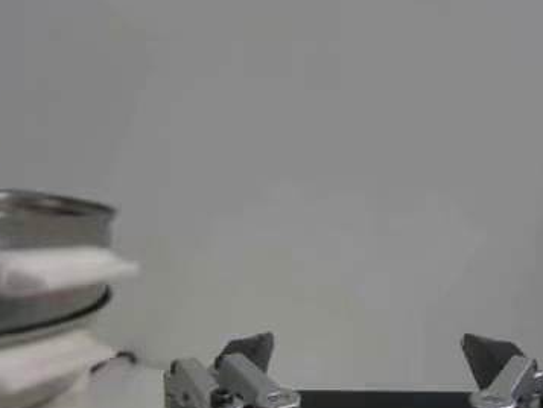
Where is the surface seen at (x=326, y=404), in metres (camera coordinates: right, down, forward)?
(0.018, 0.065, 0.159)

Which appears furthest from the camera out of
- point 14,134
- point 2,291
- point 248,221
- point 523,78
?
point 14,134

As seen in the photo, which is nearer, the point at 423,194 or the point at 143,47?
the point at 423,194

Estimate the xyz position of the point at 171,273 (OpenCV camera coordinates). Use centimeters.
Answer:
(-13.0, 9.3, 68.4)

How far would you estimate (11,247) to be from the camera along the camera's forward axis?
325 millimetres

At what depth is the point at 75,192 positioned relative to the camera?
0.726 metres

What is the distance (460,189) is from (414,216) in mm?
63

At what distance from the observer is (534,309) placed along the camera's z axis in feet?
1.785

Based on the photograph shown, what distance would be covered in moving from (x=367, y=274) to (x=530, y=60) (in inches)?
12.38

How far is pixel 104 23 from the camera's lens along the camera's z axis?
0.706 m

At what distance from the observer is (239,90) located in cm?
64.7

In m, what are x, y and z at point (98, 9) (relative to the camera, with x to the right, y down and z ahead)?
(-0.224, -0.255, 0.708)

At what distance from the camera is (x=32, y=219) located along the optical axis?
0.339 meters

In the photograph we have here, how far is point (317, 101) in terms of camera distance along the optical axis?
2.022ft

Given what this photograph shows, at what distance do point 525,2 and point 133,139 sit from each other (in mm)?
514

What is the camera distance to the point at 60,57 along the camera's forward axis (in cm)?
72.8

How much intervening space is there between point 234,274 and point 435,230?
0.262 metres

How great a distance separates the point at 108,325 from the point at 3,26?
1.427 ft

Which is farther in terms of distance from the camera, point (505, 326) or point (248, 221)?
point (248, 221)

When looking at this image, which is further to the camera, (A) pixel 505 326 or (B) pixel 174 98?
(B) pixel 174 98

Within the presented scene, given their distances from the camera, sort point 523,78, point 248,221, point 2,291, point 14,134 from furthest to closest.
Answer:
point 14,134, point 248,221, point 523,78, point 2,291

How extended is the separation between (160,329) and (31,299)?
0.366m

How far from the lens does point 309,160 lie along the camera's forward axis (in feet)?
2.036
